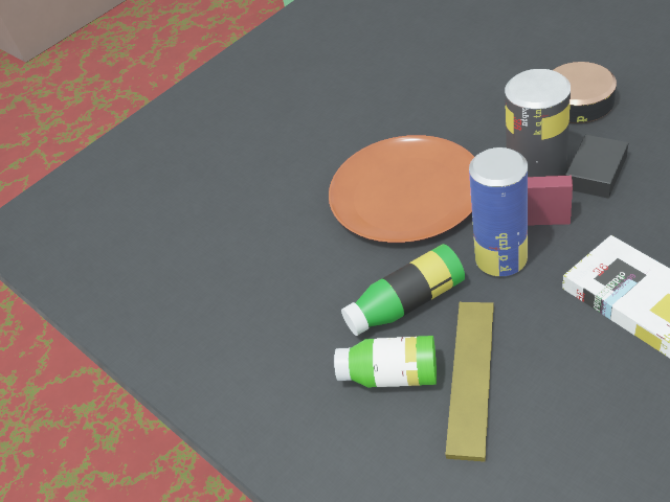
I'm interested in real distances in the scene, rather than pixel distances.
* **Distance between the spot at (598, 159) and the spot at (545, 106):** 0.115 meters
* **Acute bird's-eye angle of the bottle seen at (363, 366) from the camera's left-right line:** 4 deg
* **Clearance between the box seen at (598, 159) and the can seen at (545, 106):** 0.005 meters
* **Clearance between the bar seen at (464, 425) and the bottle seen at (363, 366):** 0.014 meters
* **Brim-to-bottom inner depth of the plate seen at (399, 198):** 0.012 meters
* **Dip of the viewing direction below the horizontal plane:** 46 deg
